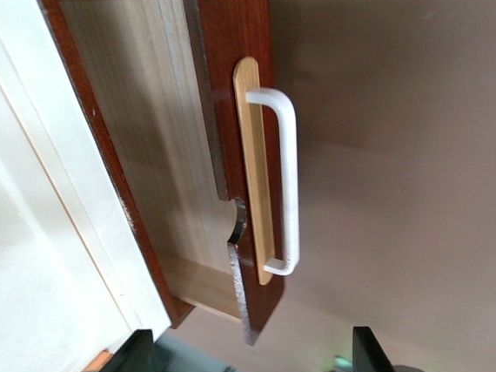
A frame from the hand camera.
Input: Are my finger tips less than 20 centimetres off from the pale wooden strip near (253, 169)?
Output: yep
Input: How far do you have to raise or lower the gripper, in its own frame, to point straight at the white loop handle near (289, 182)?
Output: 5.5 centimetres up
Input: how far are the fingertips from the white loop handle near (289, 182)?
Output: approx 12.8 centimetres
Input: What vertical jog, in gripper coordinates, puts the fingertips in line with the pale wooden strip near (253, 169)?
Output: 6.6 centimetres up
